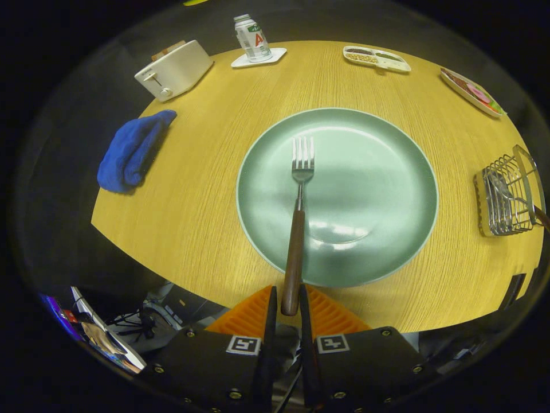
- Compute the depth of the green plate at pixel 373,172 in camera coordinates. Answer in a sentence.
- The camera depth at the green plate at pixel 373,172 is 0.188 m.
- what depth is the spot at 255,175 at
Answer in a sentence.
- Seen from the camera, the spot at 255,175 lies at a depth of 0.205 m.
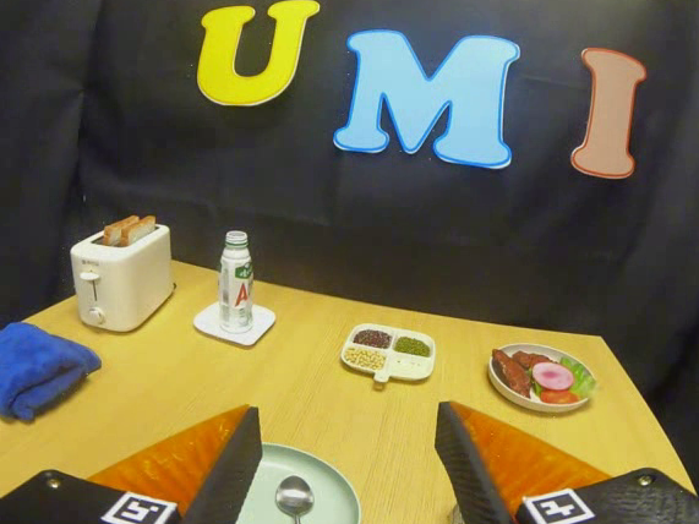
- Compute the depth of the white square coaster at pixel 257,322 in camera coordinates. Answer in a sentence.
- The camera depth at the white square coaster at pixel 257,322 is 0.743 m.
- what depth is the spot at 52,222 at
Answer in a sentence.
- Seen from the camera, the spot at 52,222 lies at a depth of 1.010 m.
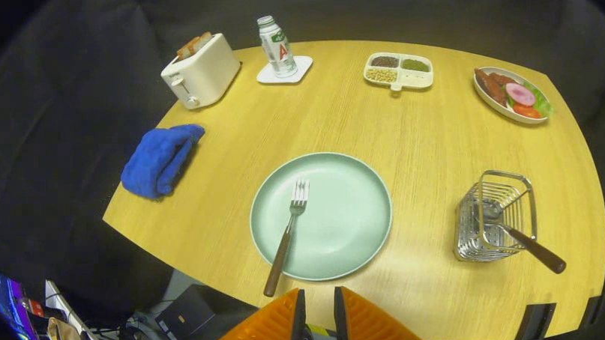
- Compute the depth of the pale green plate at pixel 346,230 in camera coordinates. Answer in a sentence.
- The camera depth at the pale green plate at pixel 346,230 is 0.329 m.
- what depth is the spot at 486,249 at
Answer in a sentence.
- Seen from the camera, the spot at 486,249 lies at a depth of 0.204 m.
